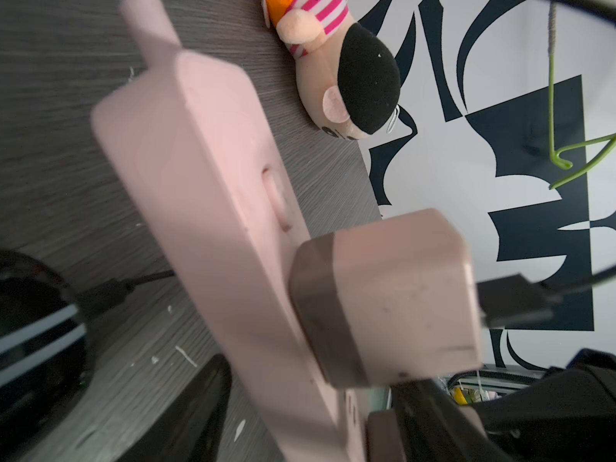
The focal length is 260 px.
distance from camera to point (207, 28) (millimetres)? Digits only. 180
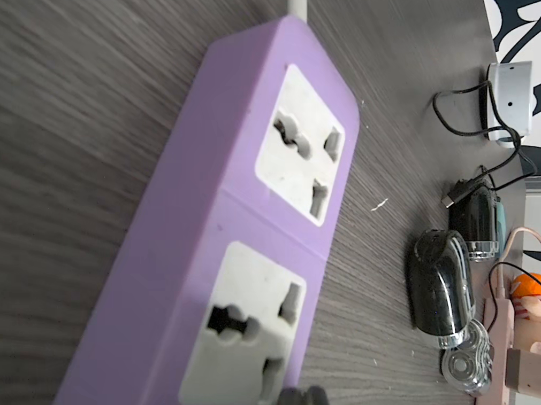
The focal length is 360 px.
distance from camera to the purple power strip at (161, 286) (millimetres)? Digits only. 77
